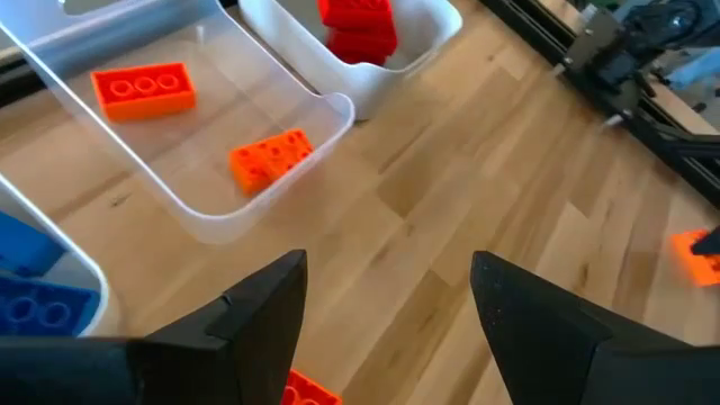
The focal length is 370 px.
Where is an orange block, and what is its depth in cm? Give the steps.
Pixel: (143, 91)
Edges: (141, 66), (147, 118)
Span in pixels = √((147 - 141)² + (118 - 66)²) = 52 px
Physical span ≈ 4.0 cm
Distance from the camera = focal length × physical span / span in pixels = 370 × 4.0 / 52 = 28.5 cm
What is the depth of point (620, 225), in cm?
43.3
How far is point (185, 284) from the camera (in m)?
0.254
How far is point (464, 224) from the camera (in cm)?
35.7
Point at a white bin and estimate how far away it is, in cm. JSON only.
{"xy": [284, 20], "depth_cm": 31.9}
